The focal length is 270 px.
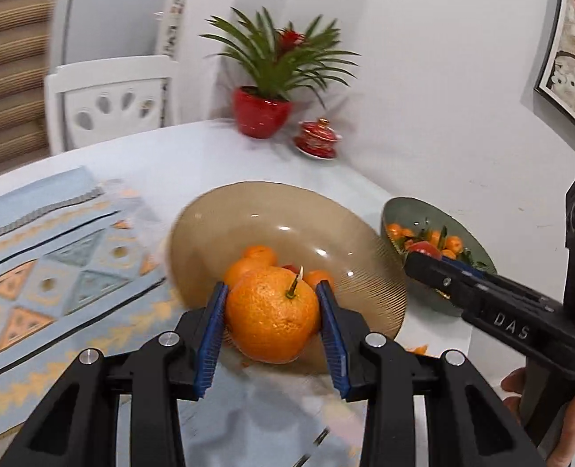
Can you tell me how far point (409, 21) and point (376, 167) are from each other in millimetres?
393

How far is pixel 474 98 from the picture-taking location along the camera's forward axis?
1.466 feet

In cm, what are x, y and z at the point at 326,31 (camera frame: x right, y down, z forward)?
(10.5, -49.6, 53.7)

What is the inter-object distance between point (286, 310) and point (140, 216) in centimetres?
31.0

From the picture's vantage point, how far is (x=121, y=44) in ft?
2.36

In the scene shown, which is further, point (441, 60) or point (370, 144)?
point (370, 144)

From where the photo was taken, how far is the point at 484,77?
0.41m

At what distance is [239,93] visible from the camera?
1.959 ft

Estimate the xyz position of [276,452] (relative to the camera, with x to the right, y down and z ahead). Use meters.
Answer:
(-0.006, 0.190, 0.181)

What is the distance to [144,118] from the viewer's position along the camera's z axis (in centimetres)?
59.9

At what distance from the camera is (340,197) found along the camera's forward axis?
57.0cm

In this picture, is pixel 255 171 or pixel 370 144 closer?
pixel 255 171

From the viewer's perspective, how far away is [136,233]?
30.7cm

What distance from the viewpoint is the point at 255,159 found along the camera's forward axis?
23.05 inches

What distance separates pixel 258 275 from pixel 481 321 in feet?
0.34

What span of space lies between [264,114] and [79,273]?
0.53 meters

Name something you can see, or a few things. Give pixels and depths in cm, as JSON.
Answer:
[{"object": "amber bowl", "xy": [293, 212], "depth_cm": 39.3}, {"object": "large orange", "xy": [271, 314], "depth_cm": 9.6}, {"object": "red lidded cup", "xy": [317, 137], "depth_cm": 61.5}, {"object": "red potted plant", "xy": [262, 115], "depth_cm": 61.2}, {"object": "patterned runner", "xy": [49, 256], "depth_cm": 23.1}]

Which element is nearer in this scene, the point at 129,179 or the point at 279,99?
the point at 129,179
